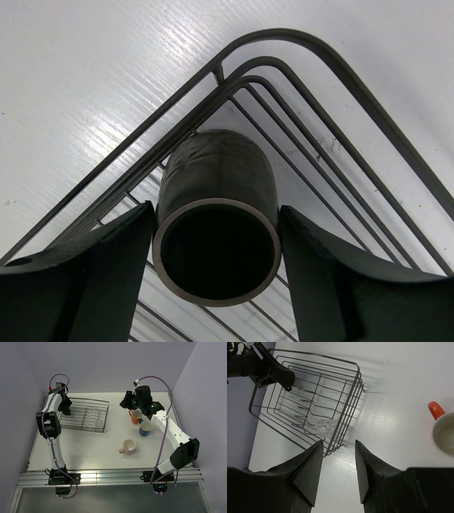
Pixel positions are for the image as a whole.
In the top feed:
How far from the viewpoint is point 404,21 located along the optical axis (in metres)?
0.18

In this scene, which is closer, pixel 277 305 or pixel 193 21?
pixel 193 21

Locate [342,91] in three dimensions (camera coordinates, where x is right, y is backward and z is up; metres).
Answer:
(0.076, -0.192, 0.052)

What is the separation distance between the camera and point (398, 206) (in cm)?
22.0

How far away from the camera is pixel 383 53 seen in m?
0.19

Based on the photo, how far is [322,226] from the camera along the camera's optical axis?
0.22m

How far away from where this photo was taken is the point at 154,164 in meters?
0.20

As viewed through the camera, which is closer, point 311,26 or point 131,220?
point 131,220

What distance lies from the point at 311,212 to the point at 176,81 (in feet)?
0.44

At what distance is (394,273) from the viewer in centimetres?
6.6

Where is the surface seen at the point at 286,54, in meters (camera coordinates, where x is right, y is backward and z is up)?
(0.037, -0.185, 0.073)

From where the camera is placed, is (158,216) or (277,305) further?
(277,305)

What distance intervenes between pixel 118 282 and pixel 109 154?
12.0 centimetres

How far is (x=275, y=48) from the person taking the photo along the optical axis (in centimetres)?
18.4

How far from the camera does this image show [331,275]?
77mm

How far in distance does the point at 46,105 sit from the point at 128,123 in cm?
5.5

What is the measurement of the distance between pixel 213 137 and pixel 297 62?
80mm

